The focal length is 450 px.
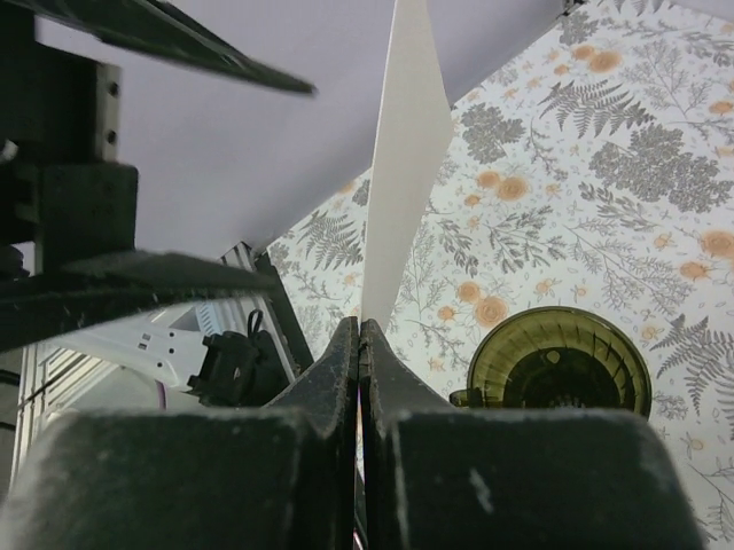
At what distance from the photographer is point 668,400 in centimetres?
41.5

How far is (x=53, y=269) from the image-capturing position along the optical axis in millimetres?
175

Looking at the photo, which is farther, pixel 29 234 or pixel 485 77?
pixel 485 77

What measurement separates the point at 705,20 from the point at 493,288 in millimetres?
462

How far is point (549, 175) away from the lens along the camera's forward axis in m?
0.591

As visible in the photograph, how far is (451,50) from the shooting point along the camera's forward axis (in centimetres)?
75.0

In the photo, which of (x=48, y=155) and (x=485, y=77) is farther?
(x=485, y=77)

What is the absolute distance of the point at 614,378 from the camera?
0.285 meters

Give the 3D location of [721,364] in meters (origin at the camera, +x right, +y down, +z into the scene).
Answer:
(0.328, 0.081, 0.409)

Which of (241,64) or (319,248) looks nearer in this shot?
(241,64)

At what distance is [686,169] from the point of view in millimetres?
509

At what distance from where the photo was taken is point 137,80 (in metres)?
0.585

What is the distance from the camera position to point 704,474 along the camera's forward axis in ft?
1.245

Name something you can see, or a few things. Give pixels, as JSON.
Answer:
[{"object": "filter", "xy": [408, 149]}]

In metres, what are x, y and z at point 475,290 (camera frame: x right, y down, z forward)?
(0.138, 0.017, 0.562)

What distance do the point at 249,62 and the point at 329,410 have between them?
0.134 metres

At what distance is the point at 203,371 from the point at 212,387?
21 millimetres

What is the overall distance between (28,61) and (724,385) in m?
0.535
